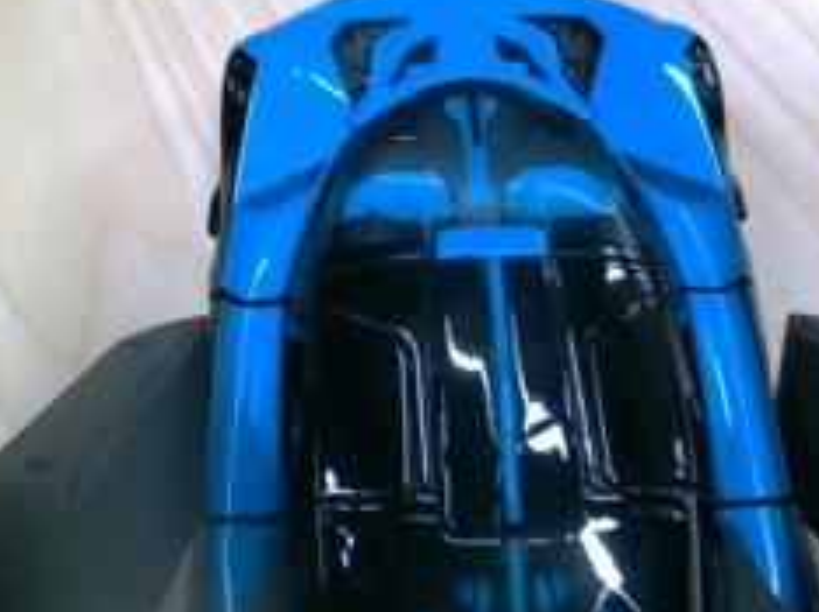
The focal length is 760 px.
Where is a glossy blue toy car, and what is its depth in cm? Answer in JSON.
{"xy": [509, 561], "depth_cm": 6.6}
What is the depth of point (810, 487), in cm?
8.3
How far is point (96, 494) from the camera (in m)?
0.062
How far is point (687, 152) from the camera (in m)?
0.095
